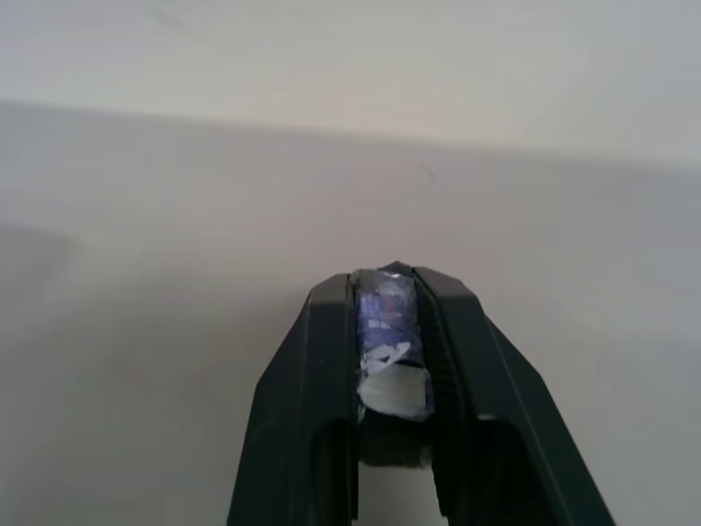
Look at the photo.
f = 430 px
nearest pick (the point at (x=391, y=265), the point at (x=439, y=399)) ... point at (x=439, y=399)
the point at (x=378, y=362) camera range (centimeters) ... 6.7
the point at (x=380, y=396) depth (from camera) (centimeters) ... 6.4
depth reading for the point at (x=418, y=465) (centimeters) ... 7.0
